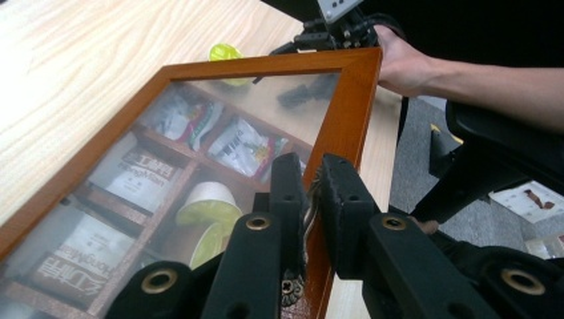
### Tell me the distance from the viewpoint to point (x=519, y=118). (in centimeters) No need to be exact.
Its depth is about 38 cm.

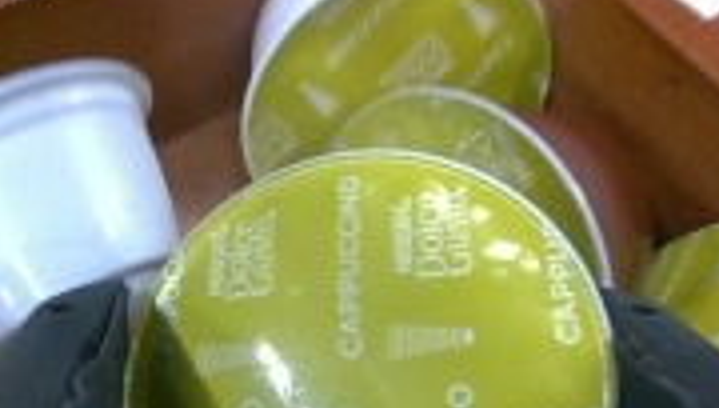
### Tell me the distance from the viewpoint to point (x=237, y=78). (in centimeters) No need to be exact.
Its depth is about 17 cm.

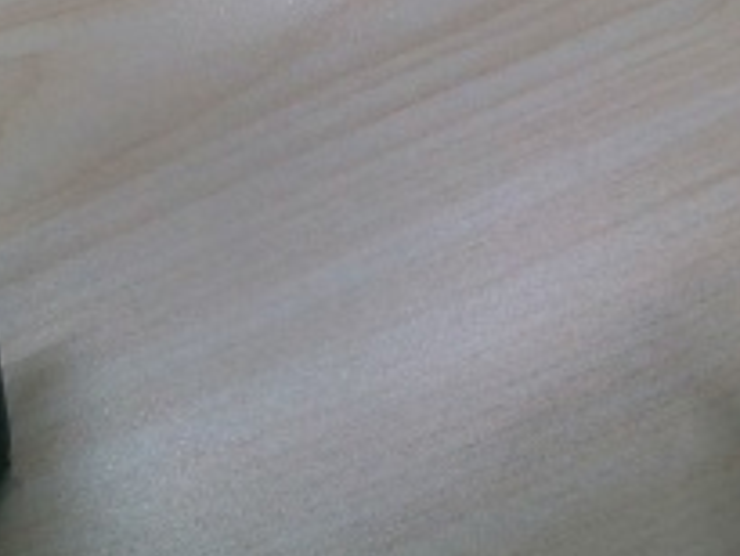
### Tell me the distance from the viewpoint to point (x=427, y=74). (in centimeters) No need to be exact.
Its depth is about 12 cm.

